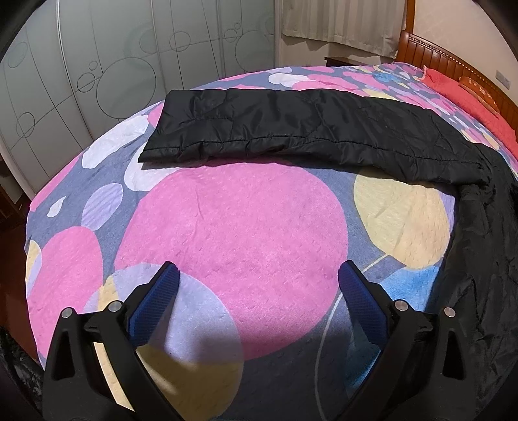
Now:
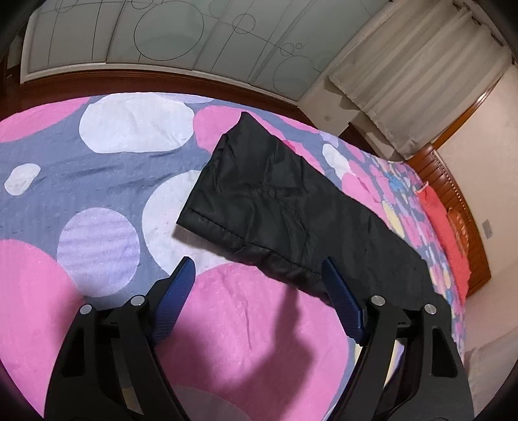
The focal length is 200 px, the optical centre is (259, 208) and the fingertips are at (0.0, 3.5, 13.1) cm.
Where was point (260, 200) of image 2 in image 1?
[193, 124]
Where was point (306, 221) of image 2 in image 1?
[233, 116]
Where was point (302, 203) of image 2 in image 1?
[228, 109]
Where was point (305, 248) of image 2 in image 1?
[233, 130]
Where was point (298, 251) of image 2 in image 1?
[226, 134]
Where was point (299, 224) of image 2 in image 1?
[225, 120]
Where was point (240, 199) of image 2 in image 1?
[178, 131]
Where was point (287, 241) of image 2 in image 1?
[215, 133]
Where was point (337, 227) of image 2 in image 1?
[271, 108]
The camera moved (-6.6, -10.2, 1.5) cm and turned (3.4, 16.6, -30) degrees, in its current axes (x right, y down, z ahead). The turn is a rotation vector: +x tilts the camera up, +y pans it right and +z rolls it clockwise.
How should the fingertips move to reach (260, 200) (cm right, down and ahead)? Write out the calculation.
Same point in image 1: (193, 124)
Lens distortion: too large to triangulate
Depth by eye ≈ 14.8 cm
Right of the camera = (x − centre x) × depth / focal length = (260 − 259) × 14.8 / 200 = 0.1 cm
Down from the camera = (y − centre y) × depth / focal length = (200 − 208) × 14.8 / 200 = -0.6 cm
From the fingertips = (right, down, depth) − fingertips = (0.1, -0.6, 14.8) − (0.0, 3.5, 13.1) = (0.1, -4.1, 1.7) cm
Between the fingers? no
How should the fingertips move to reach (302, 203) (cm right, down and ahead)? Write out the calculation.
Same point in image 1: (228, 109)
Lens distortion: too large to triangulate
Depth by eye ≈ 16.8 cm
Right of the camera = (x − centre x) × depth / focal length = (302 − 259) × 16.8 / 200 = 3.6 cm
Down from the camera = (y − centre y) × depth / focal length = (203 − 208) × 16.8 / 200 = -0.4 cm
From the fingertips = (right, down, depth) − fingertips = (3.6, -0.4, 16.8) − (0.0, 3.5, 13.1) = (3.6, -3.9, 3.7) cm
Between the fingers? no
